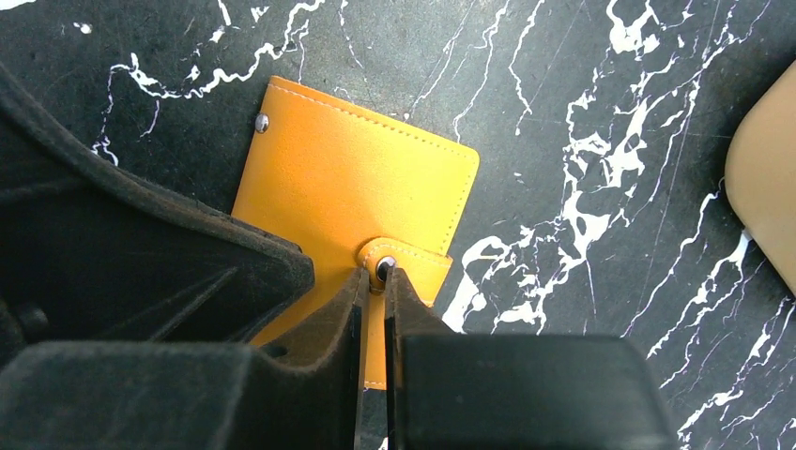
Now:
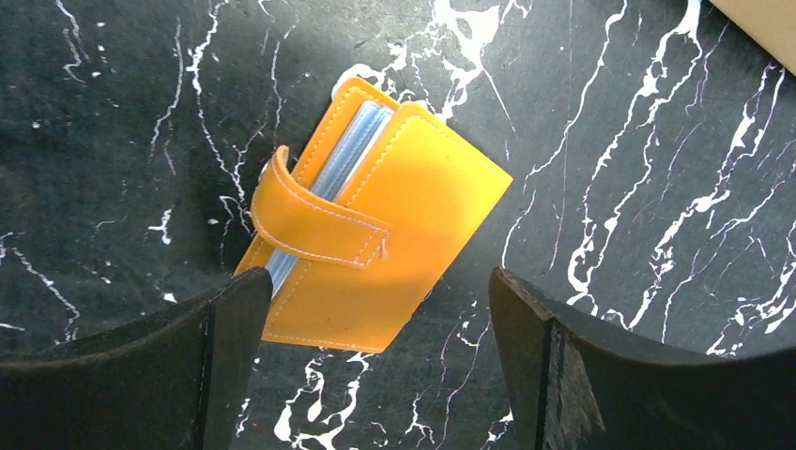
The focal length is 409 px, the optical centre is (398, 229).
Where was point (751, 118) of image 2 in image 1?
[767, 335]
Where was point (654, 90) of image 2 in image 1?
[704, 300]
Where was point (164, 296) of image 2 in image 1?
hidden
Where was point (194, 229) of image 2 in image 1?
hidden
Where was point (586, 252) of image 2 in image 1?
hidden
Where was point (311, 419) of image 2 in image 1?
out of view
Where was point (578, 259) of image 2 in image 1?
hidden
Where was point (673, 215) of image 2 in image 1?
[697, 403]
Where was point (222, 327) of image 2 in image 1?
on the gripper
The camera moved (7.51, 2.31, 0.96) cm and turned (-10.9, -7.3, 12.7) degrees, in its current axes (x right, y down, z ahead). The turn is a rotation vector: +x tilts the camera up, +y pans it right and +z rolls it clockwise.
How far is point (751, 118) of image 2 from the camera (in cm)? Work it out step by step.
Same point in image 1: (767, 335)
Lens distortion: small
Corrected for the turn = (767, 335) rotated by (10.9, 7.3, -12.7) degrees = (876, 165)
Disparity in x = 876 - 751 = 125 px
Pixels from centre = 876 - 398 = 478 px
Depth = (focal length * move right - pixels from centre * move ahead) / disparity = (409 * 7.51 - 478 * 0.96) / 125 = (3071.59 - 458.88) / 125 = 2612.71 / 125 = 20.9 cm
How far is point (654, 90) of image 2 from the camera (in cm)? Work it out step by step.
Same point in image 1: (704, 300)
Lens distortion: small
Corrected for the turn = (704, 300) rotated by (10.9, 7.3, -12.7) degrees = (795, 143)
Disparity in x = 795 - 654 = 141 px
Pixels from centre = 795 - 398 = 397 px
Depth = (focal length * move right - pixels from centre * move ahead) / disparity = (409 * 7.51 - 397 * 0.96) / 141 = (3071.59 - 381.12) / 141 = 2690.47 / 141 = 19.1 cm
